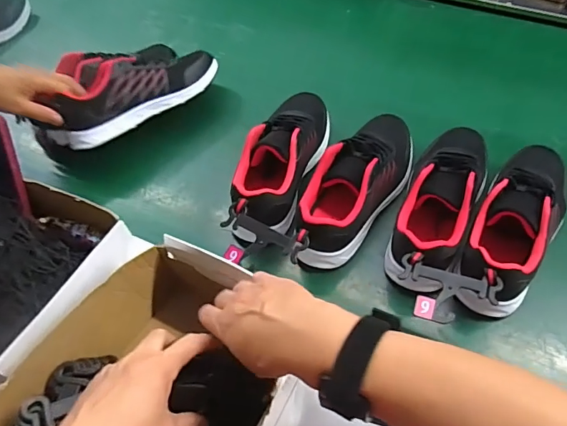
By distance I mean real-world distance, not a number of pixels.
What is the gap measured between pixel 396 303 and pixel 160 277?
271 mm

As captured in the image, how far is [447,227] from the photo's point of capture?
52.8cm

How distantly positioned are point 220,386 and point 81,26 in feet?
2.752

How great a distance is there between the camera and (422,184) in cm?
52.5

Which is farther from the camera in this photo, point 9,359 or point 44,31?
point 44,31

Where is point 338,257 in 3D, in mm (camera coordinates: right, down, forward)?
(70, 56, 537)

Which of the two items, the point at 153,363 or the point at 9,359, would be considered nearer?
the point at 153,363

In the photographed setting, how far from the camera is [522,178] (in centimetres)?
51.6

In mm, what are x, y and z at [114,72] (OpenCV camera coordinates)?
(-243, -205, 664)

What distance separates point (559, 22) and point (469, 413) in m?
0.897

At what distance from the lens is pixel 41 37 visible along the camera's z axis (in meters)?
0.931

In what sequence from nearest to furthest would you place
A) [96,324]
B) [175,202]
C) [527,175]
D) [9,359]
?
[9,359]
[96,324]
[527,175]
[175,202]

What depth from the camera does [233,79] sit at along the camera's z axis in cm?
85.5

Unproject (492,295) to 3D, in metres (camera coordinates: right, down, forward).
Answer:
(0.211, 0.083, 0.416)

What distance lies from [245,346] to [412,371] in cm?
12.9

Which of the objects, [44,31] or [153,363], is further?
[44,31]

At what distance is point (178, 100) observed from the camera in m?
0.705

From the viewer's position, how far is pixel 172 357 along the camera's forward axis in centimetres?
34.2

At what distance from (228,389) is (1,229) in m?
0.296

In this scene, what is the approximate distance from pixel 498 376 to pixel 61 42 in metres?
0.977

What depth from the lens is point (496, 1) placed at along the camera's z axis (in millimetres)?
876

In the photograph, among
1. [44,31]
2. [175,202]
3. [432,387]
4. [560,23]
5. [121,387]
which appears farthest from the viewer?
[44,31]

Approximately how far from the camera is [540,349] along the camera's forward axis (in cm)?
45.2
